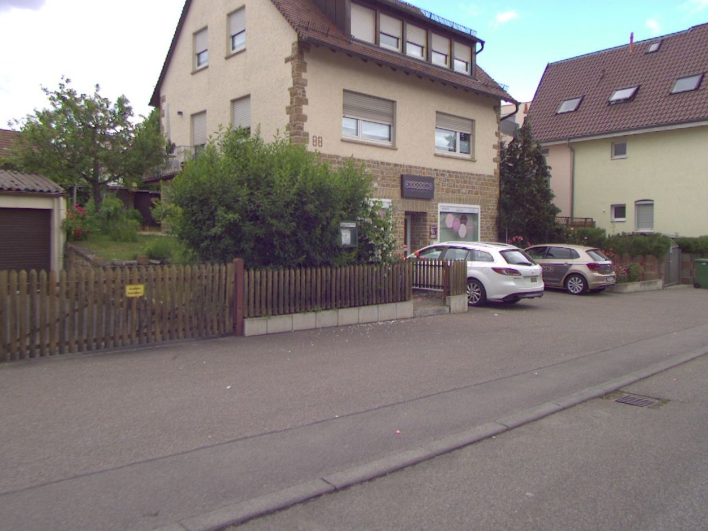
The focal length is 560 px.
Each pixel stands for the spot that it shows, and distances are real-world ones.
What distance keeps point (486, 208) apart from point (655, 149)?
1157cm

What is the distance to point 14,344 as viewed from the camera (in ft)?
23.8

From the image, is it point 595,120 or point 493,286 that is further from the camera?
point 595,120

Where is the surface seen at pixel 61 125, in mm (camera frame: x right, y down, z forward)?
(-8812, -4047, 16125)

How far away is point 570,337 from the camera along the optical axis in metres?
9.69

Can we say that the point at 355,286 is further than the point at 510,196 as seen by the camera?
No

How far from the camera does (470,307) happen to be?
12751 mm

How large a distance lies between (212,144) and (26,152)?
9.52m

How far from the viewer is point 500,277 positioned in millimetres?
13159

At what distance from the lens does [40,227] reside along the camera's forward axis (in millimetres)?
13172

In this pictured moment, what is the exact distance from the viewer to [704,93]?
26.7 metres

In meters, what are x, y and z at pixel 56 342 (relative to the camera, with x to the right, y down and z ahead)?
(-4.11, 1.03, 7.49)

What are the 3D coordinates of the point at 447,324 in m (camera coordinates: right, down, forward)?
(1.64, 1.02, 10.28)

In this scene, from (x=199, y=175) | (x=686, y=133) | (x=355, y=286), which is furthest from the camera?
(x=686, y=133)

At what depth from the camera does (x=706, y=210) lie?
26376mm

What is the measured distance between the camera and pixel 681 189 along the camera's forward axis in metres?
27.1

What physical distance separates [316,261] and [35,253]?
320 inches

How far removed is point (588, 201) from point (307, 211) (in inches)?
989

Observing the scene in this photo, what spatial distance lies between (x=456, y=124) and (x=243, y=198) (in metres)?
13.6

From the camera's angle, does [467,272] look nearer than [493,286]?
Yes

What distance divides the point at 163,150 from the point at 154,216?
10037mm

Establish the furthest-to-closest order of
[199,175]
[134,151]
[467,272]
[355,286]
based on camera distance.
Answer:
[134,151] > [467,272] > [355,286] > [199,175]

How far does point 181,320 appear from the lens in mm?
7599
